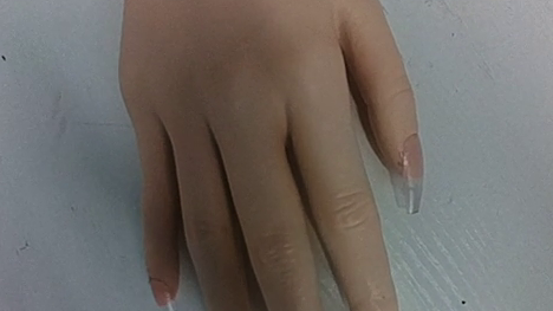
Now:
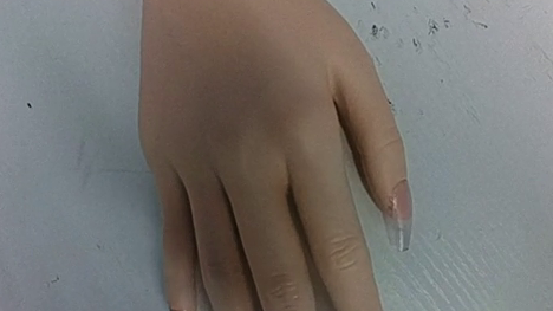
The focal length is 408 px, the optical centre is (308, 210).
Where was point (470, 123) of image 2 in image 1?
[483, 80]
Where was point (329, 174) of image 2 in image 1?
[334, 120]
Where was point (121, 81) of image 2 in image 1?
[102, 27]
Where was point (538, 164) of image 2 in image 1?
out of view
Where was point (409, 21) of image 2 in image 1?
out of view
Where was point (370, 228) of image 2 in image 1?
[375, 188]
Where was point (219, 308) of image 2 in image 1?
[204, 275]
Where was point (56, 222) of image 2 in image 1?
[25, 182]
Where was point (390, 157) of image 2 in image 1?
[400, 108]
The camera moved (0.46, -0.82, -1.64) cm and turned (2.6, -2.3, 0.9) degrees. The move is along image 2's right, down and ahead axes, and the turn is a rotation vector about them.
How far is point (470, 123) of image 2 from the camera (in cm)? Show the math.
Match in image 1: (483, 80)
Lens distortion: too large to triangulate
Depth ~ 15.2 cm
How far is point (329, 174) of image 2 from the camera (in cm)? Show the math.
Match in image 1: (334, 120)
Lens distortion: small
With the camera's turn undone = (334, 120) rotated by (-2.6, 2.3, -0.9) degrees = (349, 138)
Shift in y = 138 - 174 = -36 px
Pixels from centre = 138 - 210 = -72 px
Depth = (focal length * move down - pixels from centre * move ahead) / shift = (408 * (-0.82) - (-72) * (-1.64)) / (-36) = (-334.56 - 118.08) / (-36) = -452.64 / (-36) = 12.6 cm
